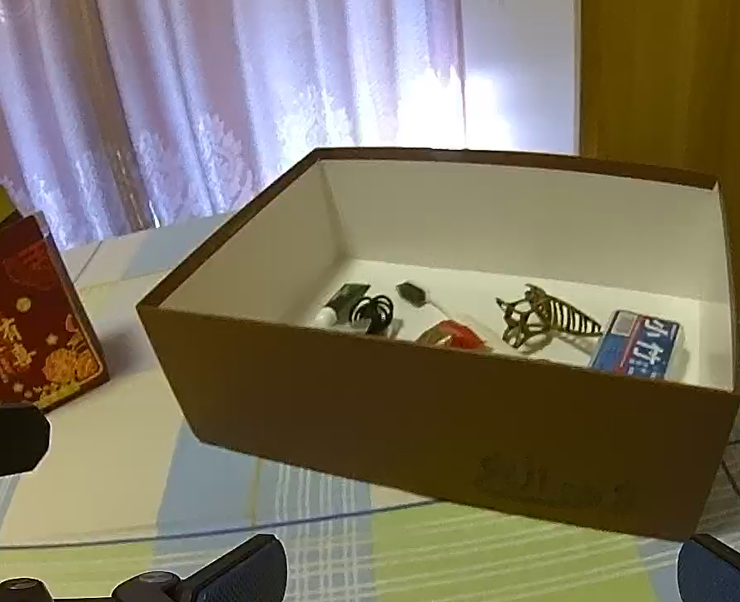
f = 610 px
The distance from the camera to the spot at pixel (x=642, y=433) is 0.264 metres.
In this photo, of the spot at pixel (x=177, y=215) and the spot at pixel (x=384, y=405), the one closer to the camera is the spot at pixel (x=384, y=405).
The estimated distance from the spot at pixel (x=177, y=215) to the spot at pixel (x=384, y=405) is 1.446 metres.
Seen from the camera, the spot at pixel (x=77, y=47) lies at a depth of 1.330 metres.
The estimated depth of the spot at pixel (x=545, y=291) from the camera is 0.474 metres.
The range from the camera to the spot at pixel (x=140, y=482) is 0.415 metres.
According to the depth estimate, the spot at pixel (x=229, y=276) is 0.457 metres from the camera.
